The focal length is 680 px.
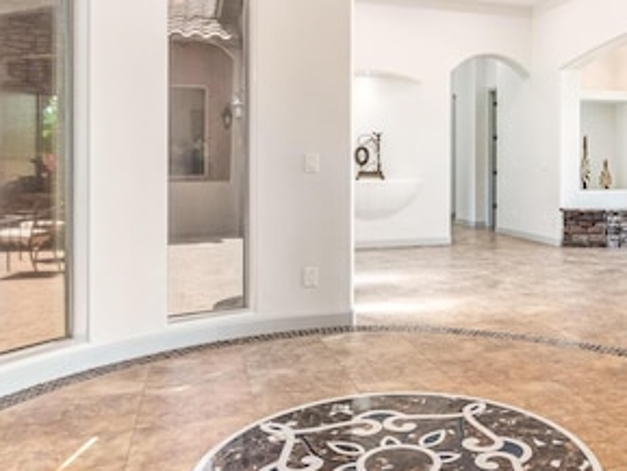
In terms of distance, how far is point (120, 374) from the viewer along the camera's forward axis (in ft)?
13.1

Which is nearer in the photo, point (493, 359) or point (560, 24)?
point (493, 359)

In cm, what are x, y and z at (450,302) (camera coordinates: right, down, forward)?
(112, 54, 546)

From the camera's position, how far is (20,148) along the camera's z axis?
150 inches

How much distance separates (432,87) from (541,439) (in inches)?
260

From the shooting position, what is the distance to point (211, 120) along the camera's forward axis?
4.41 metres

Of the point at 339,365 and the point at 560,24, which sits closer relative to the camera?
the point at 339,365

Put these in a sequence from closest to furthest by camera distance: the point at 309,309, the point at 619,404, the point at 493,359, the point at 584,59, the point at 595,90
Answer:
the point at 619,404
the point at 493,359
the point at 309,309
the point at 584,59
the point at 595,90

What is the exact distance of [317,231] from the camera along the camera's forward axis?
4.63m

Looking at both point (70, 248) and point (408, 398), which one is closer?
point (408, 398)

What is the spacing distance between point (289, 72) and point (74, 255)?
5.41 ft

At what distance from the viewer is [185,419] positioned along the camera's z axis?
3.27m

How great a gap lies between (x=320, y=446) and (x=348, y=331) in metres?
1.82

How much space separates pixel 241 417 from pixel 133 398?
2.12 ft

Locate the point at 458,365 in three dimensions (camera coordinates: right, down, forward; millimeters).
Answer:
(831, 727, 3818)

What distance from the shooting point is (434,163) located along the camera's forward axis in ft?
29.3

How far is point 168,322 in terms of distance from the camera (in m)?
4.38

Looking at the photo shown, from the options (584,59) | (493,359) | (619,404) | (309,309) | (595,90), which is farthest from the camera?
(595,90)

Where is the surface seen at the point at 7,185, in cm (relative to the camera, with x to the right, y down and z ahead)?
(-150, -27, 377)

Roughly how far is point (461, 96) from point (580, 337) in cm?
801

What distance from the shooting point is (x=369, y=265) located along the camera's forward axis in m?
7.51

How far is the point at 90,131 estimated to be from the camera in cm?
394

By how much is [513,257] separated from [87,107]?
5.28 metres
